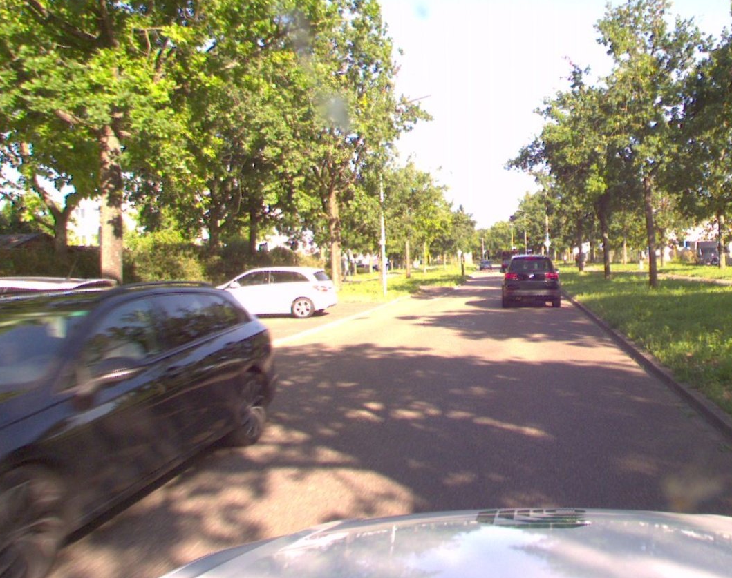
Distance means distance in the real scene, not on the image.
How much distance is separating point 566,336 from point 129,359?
32.2ft

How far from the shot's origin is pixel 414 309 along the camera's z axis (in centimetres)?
2358

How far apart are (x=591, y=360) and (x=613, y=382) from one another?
182cm

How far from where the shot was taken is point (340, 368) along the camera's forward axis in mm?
10361

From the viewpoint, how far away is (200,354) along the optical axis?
16.8 feet

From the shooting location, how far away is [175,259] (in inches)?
1341

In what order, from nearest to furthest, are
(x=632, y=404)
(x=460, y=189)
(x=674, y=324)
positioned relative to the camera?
(x=632, y=404) → (x=674, y=324) → (x=460, y=189)

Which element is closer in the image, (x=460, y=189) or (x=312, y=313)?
(x=312, y=313)

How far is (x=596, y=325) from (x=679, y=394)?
25.8ft

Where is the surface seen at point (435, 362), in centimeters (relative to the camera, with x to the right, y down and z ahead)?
(110, 110, 1027)

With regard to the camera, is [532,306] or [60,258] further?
[60,258]

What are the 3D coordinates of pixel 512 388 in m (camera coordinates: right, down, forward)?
(1.78, 1.18, 7.90)

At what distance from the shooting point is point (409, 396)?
308 inches

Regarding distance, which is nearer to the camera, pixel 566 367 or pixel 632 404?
pixel 632 404

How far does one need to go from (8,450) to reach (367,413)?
11.9ft

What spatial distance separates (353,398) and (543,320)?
9279 mm

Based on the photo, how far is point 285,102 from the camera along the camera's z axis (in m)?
15.0

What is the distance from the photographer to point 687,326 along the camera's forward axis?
414 inches

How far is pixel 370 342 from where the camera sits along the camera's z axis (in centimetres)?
1379

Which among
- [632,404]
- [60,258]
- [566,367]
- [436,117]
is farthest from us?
[436,117]

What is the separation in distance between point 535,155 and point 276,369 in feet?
92.2

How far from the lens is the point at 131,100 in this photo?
38.6 ft

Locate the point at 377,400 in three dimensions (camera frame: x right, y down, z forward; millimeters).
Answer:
(184, 1219, 7717)
